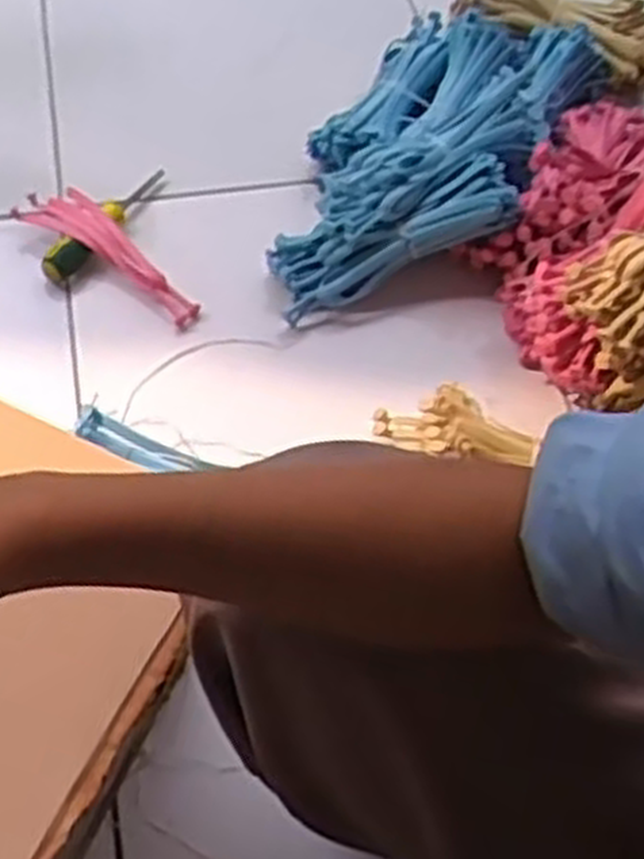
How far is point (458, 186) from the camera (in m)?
0.901
